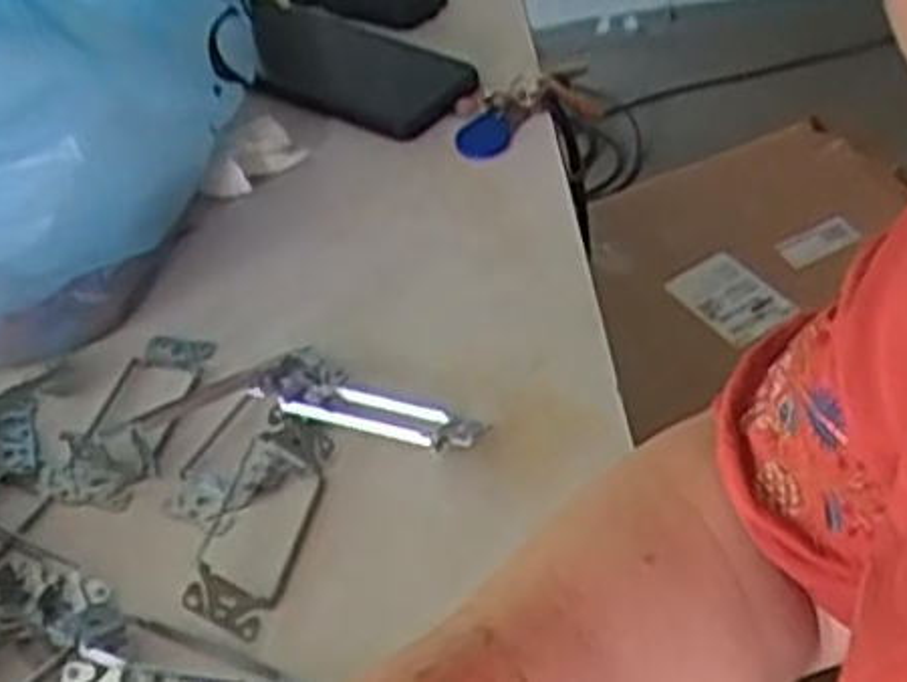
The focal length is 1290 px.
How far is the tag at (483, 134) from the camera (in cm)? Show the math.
Endpoints: (455, 134), (512, 134)
Actual size ≈ 3.3 cm
Size in the image = 512 - 455 = 57 px
Distance = focal length * actual size / size in the image = 1290 * 3.3 / 57 = 74.7 cm
